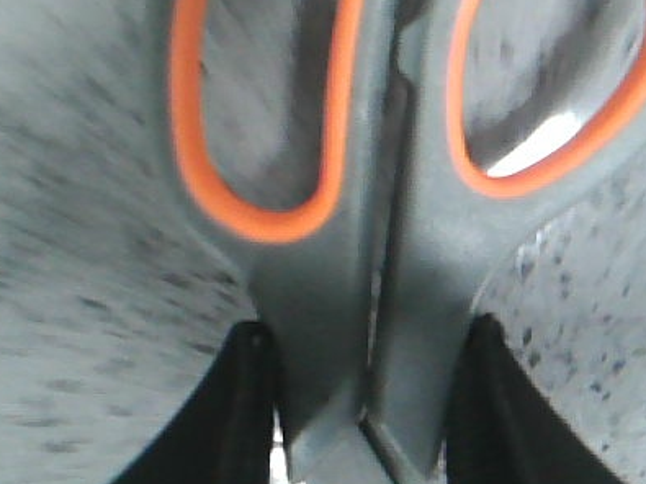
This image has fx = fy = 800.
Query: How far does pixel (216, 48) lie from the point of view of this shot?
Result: About 14.3 centimetres.
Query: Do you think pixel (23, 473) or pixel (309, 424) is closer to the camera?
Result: Pixel (309, 424).
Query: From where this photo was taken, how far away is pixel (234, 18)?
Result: About 14.2 centimetres.
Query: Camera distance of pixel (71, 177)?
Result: About 14.9 centimetres.
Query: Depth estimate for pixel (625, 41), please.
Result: About 14.1 centimetres.
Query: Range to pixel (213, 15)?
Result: About 14.1 centimetres.
